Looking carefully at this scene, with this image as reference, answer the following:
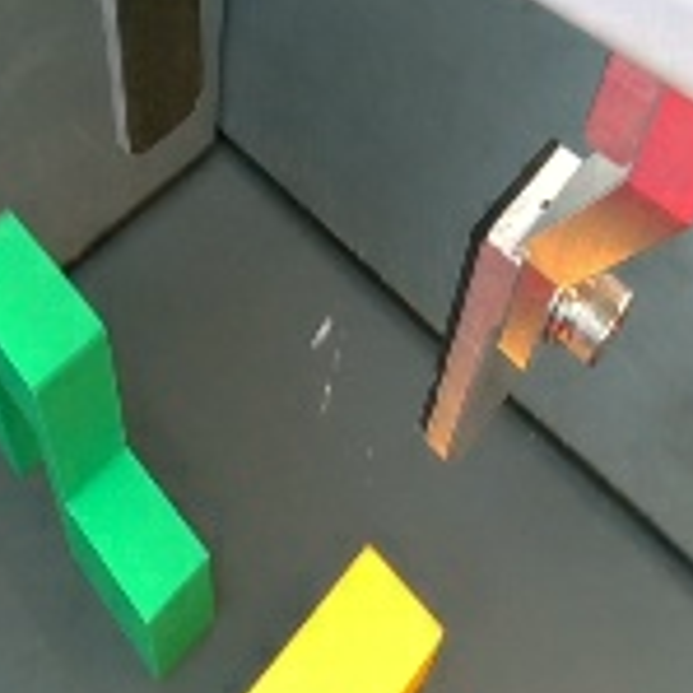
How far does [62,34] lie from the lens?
0.373 metres

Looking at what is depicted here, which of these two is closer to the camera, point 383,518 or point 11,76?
point 383,518

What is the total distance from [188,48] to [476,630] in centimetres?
22.8

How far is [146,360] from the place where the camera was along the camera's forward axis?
1.178 feet

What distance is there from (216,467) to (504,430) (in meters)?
0.139

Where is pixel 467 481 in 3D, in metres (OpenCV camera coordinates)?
(0.055, 0.047, 0.347)

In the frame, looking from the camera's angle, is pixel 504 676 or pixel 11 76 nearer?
pixel 504 676

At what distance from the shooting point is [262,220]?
1.370 feet

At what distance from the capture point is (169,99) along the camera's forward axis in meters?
0.151

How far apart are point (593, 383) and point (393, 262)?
0.357 feet

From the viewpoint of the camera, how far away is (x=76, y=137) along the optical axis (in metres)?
0.382

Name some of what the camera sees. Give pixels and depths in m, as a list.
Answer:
- bar [67,430]: 0.246 m

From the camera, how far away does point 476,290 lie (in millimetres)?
120

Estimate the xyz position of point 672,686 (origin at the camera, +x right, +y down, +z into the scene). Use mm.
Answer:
(131, 104, 310)

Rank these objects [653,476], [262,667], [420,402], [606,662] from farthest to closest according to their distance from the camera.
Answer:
[420,402] > [653,476] > [606,662] > [262,667]

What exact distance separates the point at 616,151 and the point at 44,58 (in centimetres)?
33.6

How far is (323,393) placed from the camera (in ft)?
1.188

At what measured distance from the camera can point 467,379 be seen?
13.1 centimetres
